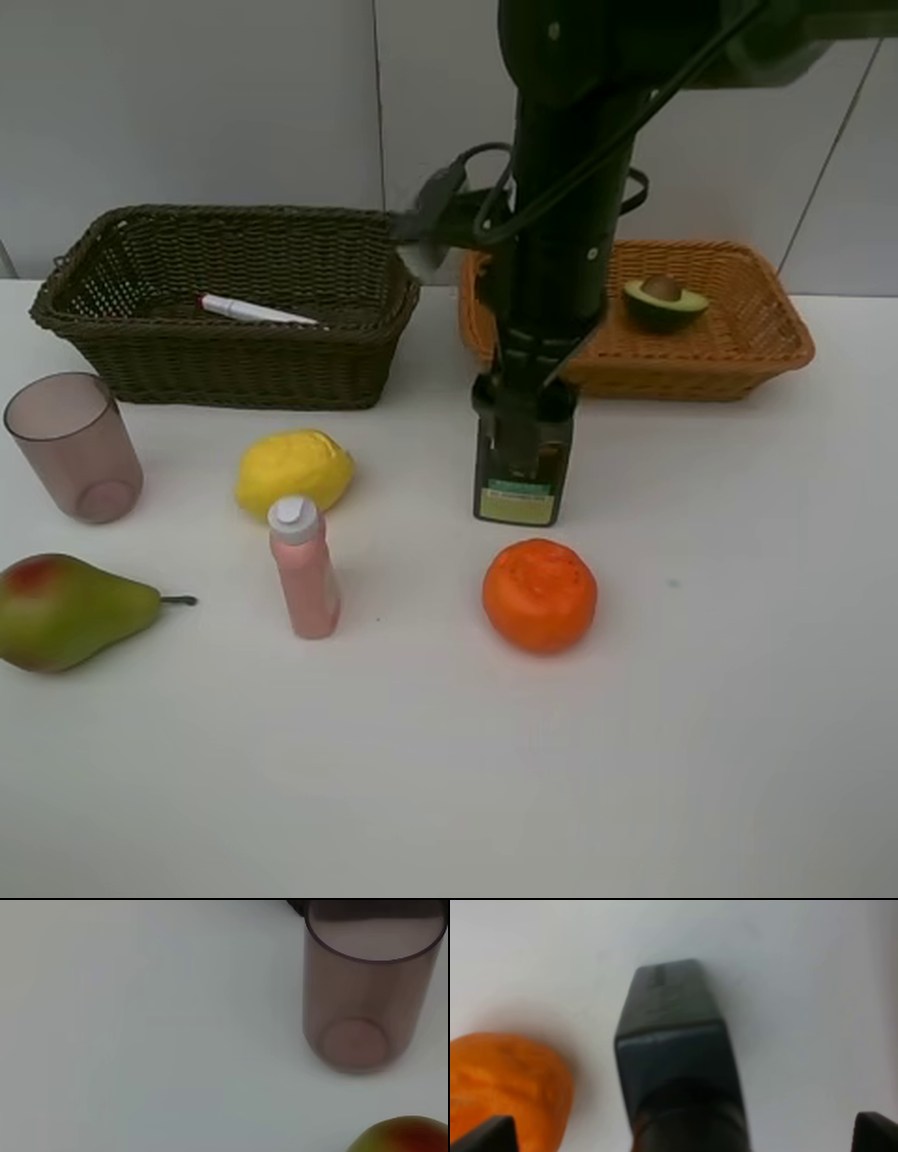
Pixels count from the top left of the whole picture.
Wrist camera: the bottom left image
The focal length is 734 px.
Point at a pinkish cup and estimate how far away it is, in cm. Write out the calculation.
Location: (372, 964)
Edges: (304, 971), (433, 971)
Size in pixels = 433 - 304 = 129 px
True size ~ 5.6 cm
Distance from the camera = focal length * true size / size in pixels = 734 * 5.6 / 129 = 31.9 cm
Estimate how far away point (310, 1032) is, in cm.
36.5
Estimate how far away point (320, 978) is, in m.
0.32
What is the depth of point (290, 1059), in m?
0.38
